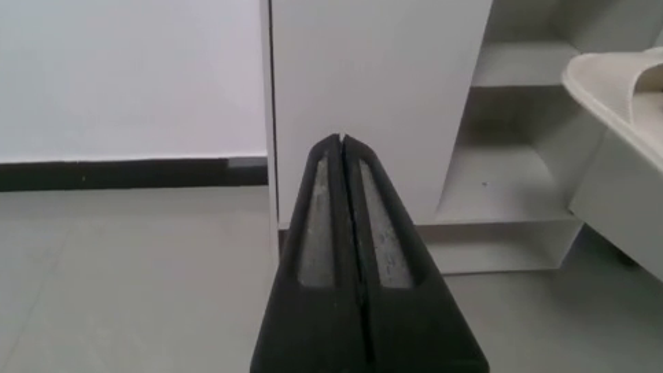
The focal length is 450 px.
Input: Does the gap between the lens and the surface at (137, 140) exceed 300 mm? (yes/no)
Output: Yes
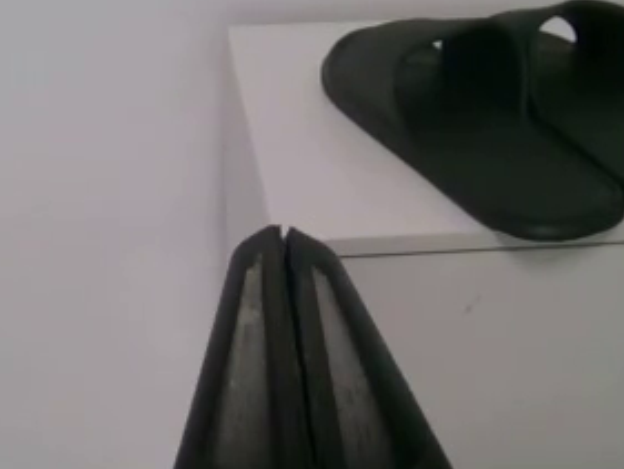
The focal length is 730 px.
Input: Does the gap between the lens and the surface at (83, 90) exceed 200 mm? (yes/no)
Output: Yes
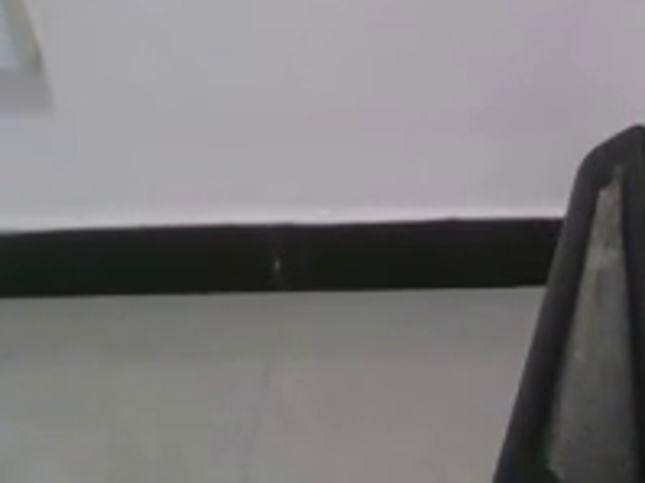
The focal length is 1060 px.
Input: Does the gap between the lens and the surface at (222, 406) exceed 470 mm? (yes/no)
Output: Yes
